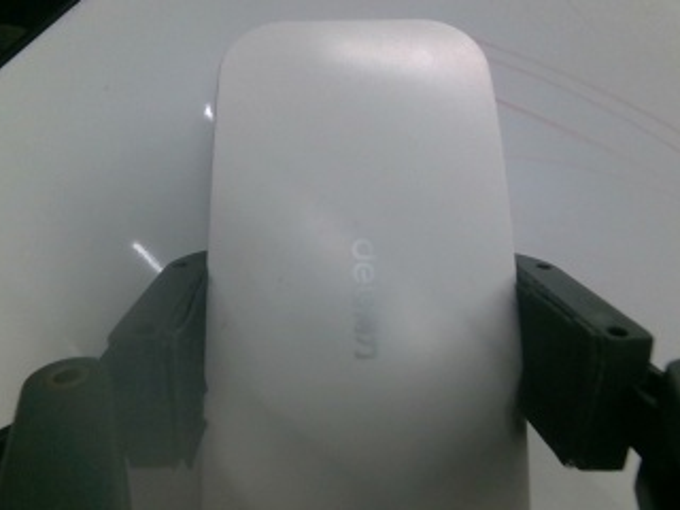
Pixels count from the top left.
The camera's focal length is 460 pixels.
Q: If I'm looking through this camera, how far away is the white eraser located at <358, 287>? Use mm. Digits only.
A: 86
Q: how far away is the spot at <402, 417> from the camera in this shot
Use mm. Digits only.
A: 83
Q: The spot at <676, 273> nearer to the lens than the spot at <245, 249>?
A: no
Q: What is the depth value of the spot at <570, 241>? Use mm. Digits only.
A: 124
Q: How far back from the lens is the spot at <347, 396>? Use mm. Digits only.
A: 83
Q: From the viewpoint of this shot, is the faint red arcs located at <608, 94> under 300 millimetres away?
A: yes
Q: Range to the spot at <205, 109>? Use mm. Digits only.
A: 130
Q: Depth estimate for the spot at <564, 236>, please. Use mm. Digits only.
A: 125
